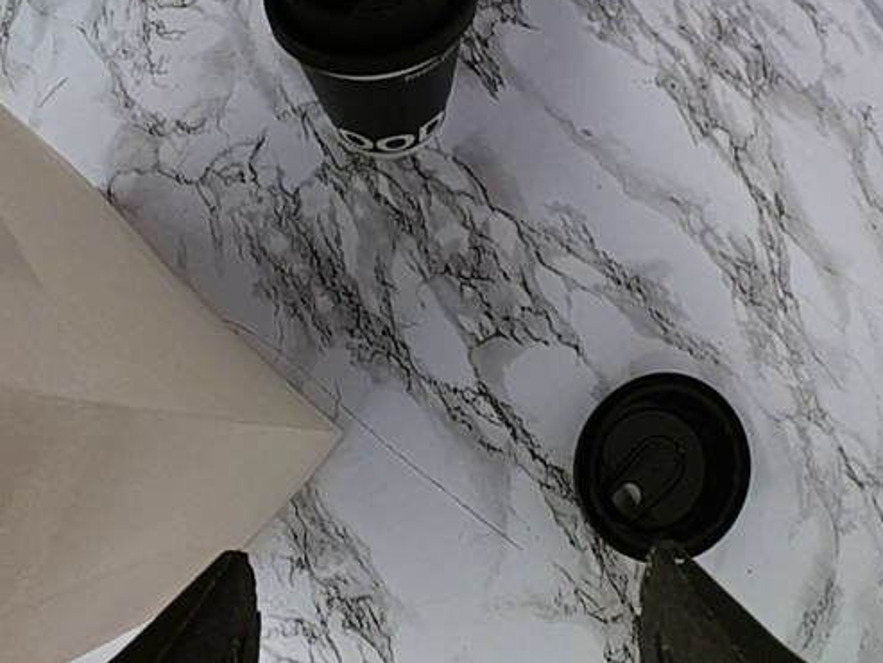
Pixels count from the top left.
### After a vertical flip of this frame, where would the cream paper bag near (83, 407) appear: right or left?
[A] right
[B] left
B

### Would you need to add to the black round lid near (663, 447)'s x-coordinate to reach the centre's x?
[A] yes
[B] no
B

